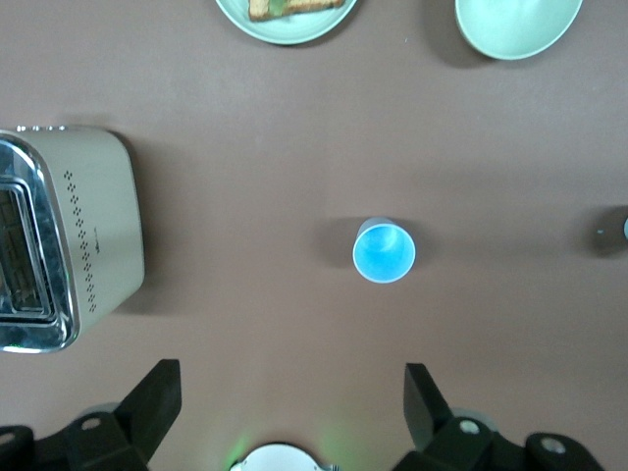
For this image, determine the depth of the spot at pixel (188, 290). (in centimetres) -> 60.2 cm or so.
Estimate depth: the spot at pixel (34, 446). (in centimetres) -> 10.3 cm or so.
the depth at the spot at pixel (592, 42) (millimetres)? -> Roughly 465 mm.
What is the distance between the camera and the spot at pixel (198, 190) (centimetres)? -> Roughly 55.3 cm.
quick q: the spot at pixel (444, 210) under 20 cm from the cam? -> No.
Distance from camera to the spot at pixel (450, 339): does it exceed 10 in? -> Yes.
